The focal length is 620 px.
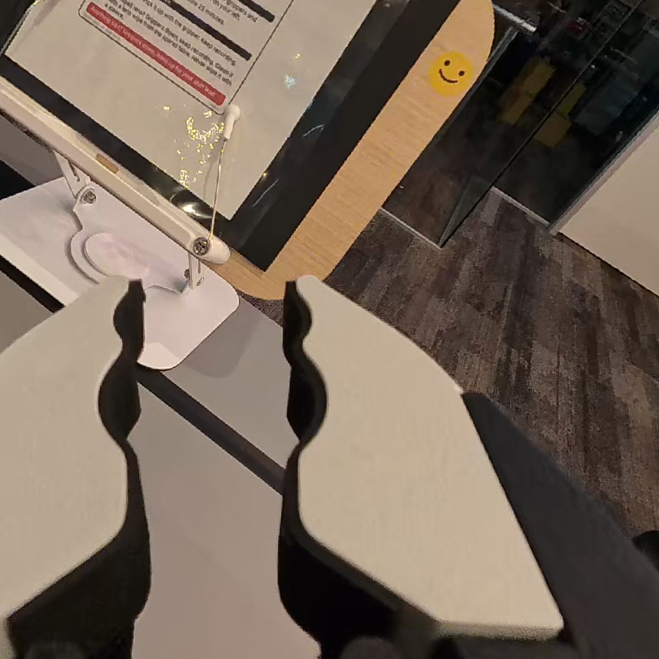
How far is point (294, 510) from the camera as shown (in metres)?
0.077

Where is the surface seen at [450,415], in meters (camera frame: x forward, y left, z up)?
(0.095, -0.017, -0.013)

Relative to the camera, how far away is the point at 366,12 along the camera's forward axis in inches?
14.83

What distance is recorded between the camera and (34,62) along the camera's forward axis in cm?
40.3

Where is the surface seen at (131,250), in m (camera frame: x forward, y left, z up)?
(0.561, 0.188, 0.074)

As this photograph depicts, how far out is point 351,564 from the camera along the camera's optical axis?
0.071 meters

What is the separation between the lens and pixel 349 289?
223.3cm

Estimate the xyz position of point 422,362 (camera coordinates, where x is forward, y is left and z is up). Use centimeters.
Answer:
(10.6, -1.4, -0.5)

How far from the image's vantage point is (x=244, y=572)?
0.413m

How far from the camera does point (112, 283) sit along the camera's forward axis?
117mm

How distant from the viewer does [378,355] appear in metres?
0.106

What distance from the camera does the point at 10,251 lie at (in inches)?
19.10
